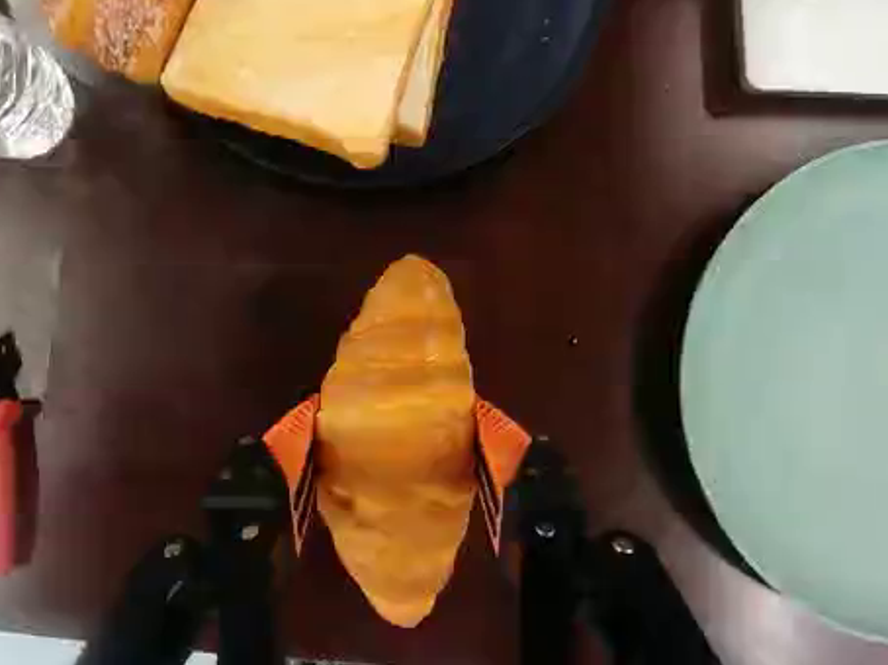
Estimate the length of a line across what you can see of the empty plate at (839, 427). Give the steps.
Physical span ~ 23.9 cm
Opposite edges: (839, 149), (839, 628)
Span in pixels = 628 - 149 = 479 px
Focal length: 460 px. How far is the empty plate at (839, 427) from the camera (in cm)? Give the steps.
Depth = focal length * physical span / span in pixels = 460 * 23.9 / 479 = 23.0 cm
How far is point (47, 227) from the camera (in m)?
0.248
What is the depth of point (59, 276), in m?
0.247
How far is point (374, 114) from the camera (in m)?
0.213
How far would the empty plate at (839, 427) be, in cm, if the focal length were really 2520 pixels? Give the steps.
Depth = focal length * physical span / span in pixels = 2520 * 23.9 / 479 = 125.7 cm
